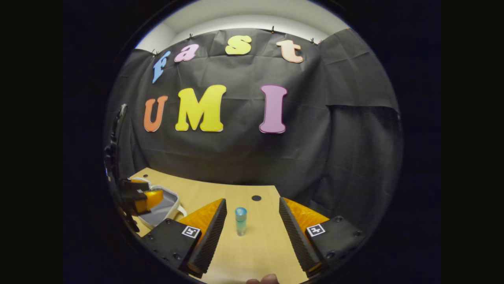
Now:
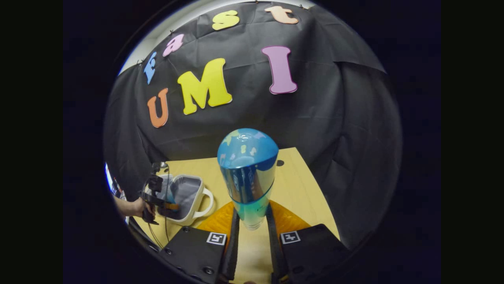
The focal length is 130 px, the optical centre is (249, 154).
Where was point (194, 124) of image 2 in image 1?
[182, 141]
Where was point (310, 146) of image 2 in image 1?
[290, 185]
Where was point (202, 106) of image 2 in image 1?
[194, 128]
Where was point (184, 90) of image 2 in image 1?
[182, 106]
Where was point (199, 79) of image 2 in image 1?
[198, 100]
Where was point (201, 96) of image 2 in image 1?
[195, 117]
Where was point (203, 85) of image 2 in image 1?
[200, 107]
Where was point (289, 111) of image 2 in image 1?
[275, 149]
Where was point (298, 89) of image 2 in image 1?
[286, 130]
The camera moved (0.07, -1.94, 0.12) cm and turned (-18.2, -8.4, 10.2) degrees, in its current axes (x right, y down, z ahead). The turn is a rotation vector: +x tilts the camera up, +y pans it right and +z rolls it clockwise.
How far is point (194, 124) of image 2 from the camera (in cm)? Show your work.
Match in image 1: (182, 141)
Lens distortion: too large to triangulate
Estimated depth ~ 77.9 cm
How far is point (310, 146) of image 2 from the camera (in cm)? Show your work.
Match in image 1: (290, 185)
Lens distortion: too large to triangulate
Estimated depth ~ 84.3 cm
